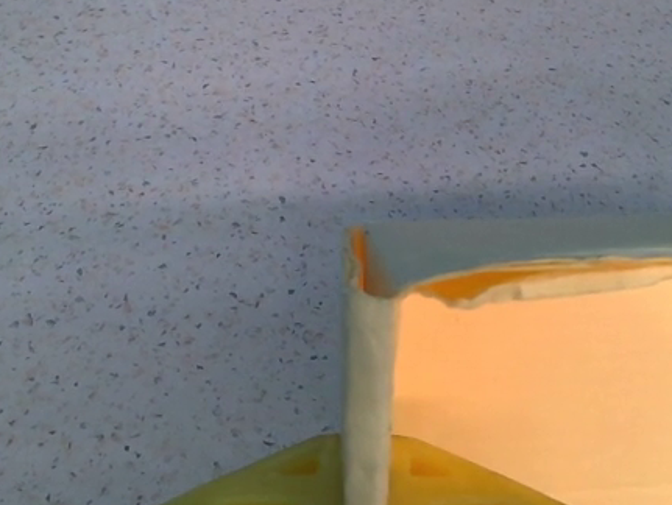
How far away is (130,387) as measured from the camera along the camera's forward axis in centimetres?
24.9

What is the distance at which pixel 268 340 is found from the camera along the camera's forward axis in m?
0.263

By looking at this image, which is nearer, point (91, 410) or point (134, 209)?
point (91, 410)

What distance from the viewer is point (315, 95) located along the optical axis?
34.5 centimetres

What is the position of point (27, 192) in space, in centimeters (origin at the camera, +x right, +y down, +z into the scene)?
(-15.0, -2.9, 29.8)

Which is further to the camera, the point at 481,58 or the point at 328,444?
the point at 481,58

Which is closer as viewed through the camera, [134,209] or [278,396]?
[278,396]

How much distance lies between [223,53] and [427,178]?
0.477 feet

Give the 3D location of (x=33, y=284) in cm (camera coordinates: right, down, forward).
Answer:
(-13.3, 1.4, 27.2)

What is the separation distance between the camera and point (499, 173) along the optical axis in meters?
0.322

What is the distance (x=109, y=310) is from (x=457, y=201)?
17.4 centimetres

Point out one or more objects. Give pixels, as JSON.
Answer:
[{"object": "paper box", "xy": [607, 388]}]

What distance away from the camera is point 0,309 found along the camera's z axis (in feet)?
0.867

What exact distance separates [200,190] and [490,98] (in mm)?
176

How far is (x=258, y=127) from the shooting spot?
12.97 inches

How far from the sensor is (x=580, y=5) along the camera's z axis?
1.343 ft

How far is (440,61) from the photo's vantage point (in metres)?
0.368

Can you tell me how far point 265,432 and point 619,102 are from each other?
0.924ft
